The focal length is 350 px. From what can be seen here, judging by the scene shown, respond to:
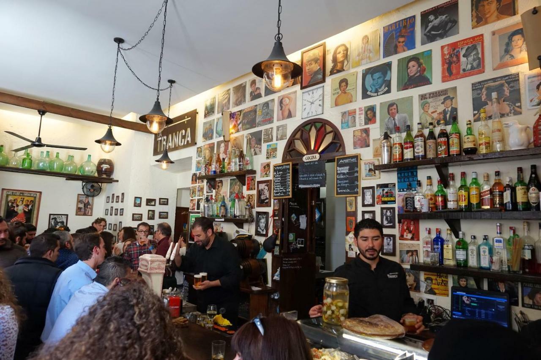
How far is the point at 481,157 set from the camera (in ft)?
9.34

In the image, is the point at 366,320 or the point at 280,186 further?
the point at 280,186

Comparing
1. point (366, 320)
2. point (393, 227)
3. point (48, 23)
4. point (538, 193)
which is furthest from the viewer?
point (48, 23)

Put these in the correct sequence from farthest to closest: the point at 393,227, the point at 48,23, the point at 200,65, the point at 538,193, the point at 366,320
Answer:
the point at 200,65
the point at 48,23
the point at 393,227
the point at 538,193
the point at 366,320

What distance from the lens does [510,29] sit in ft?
9.97

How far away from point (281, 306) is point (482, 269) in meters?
2.29

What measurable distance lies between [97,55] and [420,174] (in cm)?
468

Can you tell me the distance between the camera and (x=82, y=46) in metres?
4.87

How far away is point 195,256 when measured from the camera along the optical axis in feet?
13.5

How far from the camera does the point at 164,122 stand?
14.1 feet

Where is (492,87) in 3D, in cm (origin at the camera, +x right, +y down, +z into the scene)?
(196, -82, 309)

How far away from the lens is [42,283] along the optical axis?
2619 mm

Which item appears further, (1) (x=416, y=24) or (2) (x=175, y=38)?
(2) (x=175, y=38)

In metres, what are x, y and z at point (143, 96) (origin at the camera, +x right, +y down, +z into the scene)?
(-2.43, -1.59, 6.67)

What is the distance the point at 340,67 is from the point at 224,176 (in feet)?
8.42

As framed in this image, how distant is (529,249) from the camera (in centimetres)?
269

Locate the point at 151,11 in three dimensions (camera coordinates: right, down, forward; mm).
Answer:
(-1331, -1889, 3920)

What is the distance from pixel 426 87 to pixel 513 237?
1.62m

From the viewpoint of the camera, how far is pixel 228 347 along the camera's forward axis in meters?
2.20

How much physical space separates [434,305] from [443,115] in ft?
5.87

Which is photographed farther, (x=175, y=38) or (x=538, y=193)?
(x=175, y=38)

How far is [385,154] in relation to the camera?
3604 millimetres

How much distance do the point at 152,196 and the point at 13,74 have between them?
3.51m
